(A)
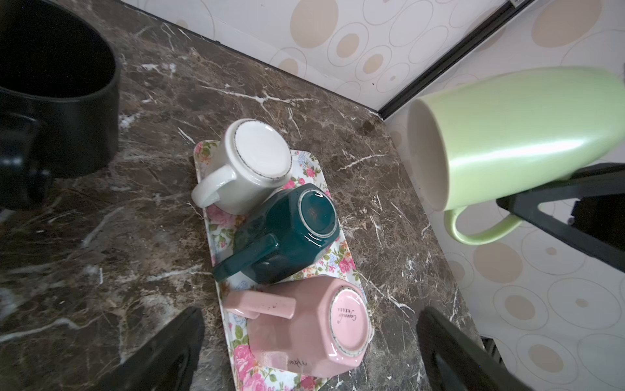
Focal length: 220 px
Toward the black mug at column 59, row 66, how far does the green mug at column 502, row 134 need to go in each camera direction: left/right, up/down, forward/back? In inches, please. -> left: 12.7 inches; up: 2.5 inches; forward: 1.8 inches
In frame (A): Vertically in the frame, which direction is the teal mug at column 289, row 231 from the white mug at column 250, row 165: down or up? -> down
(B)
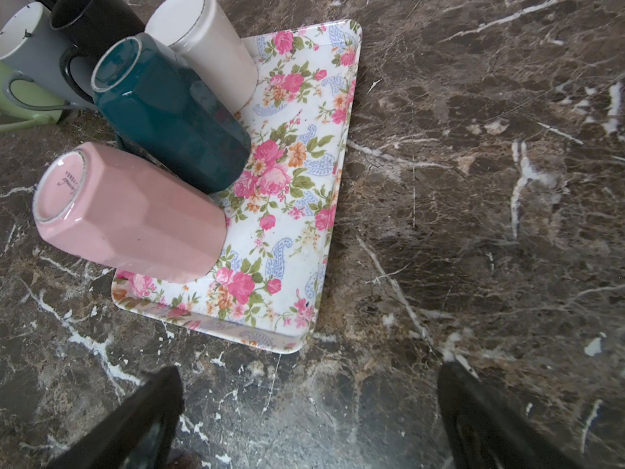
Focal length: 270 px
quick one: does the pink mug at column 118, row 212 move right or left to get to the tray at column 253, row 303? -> right
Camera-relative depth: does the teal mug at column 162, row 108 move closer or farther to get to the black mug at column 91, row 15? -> farther
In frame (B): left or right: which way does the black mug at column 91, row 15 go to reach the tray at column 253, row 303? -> right
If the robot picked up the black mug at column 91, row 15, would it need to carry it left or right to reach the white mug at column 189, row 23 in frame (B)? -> right
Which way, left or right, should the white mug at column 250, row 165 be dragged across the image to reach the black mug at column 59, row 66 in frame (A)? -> left
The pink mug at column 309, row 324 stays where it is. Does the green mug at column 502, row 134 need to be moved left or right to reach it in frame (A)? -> left
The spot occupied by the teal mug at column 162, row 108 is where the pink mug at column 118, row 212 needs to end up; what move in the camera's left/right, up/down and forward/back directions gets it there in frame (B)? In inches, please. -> right: 0.5 inches; up: 2.8 inches; forward: 1.0 inches
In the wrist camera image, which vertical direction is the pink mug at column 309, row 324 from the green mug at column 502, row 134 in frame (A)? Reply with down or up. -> down
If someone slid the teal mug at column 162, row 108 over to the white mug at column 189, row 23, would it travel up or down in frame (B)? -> up
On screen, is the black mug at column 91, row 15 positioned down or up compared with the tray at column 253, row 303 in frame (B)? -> up
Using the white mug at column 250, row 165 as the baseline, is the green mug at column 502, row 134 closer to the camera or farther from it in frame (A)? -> closer
